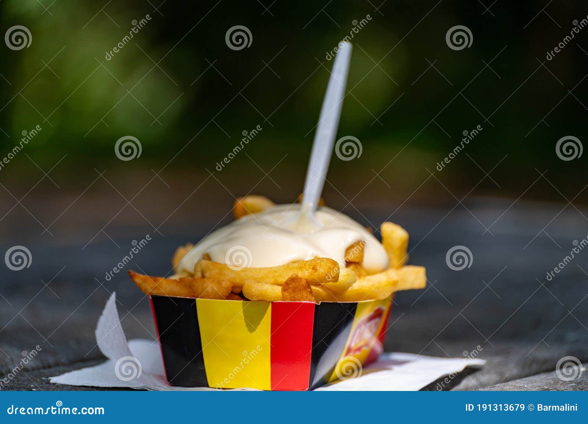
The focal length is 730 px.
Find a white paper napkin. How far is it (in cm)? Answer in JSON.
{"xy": [149, 366], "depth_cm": 42.9}
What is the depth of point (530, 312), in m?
0.495
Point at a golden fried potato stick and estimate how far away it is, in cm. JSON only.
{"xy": [272, 273], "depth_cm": 36.7}
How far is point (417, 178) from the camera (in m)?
0.522
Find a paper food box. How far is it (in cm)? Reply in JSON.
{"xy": [267, 341], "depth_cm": 37.2}
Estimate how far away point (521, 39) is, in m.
0.480
